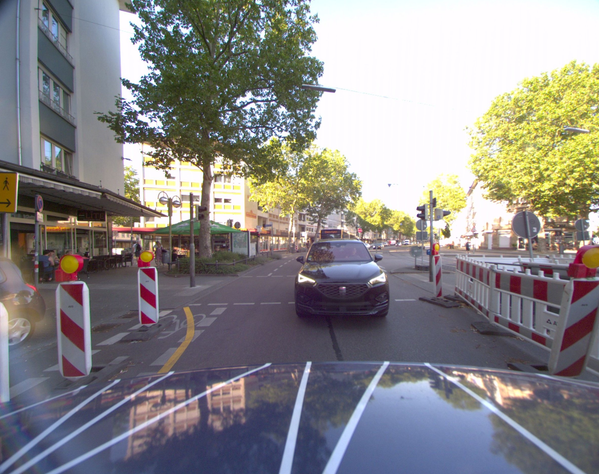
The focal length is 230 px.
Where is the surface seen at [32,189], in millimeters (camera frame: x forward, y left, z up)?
(7243, 7917, 1378)

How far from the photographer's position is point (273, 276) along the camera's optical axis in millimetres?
11318

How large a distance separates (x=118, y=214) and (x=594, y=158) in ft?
149

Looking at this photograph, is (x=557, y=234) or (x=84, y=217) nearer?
(x=84, y=217)

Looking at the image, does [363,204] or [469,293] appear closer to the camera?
[469,293]

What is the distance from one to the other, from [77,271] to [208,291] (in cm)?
633

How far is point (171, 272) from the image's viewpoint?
1174 centimetres

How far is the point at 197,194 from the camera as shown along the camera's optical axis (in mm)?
31777

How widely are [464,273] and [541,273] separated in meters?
2.22

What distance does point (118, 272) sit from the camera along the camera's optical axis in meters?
13.4

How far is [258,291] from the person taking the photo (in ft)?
26.6

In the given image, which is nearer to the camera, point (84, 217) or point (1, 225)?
point (1, 225)

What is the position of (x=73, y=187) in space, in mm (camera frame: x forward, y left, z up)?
(8319, 7749, 1675)

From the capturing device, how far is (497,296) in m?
3.38

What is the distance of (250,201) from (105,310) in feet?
80.2

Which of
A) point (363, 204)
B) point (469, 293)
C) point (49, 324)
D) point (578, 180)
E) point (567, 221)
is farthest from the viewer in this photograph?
point (363, 204)

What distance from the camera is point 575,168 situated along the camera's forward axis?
2164cm

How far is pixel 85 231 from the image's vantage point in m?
14.3

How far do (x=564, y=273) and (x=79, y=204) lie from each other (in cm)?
1834

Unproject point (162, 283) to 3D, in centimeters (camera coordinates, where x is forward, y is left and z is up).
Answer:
(1000, 586, -200)

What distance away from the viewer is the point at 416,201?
61144 millimetres

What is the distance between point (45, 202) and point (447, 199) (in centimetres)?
6232

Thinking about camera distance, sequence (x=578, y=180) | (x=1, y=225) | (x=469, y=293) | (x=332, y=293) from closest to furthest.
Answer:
(x=332, y=293)
(x=469, y=293)
(x=1, y=225)
(x=578, y=180)
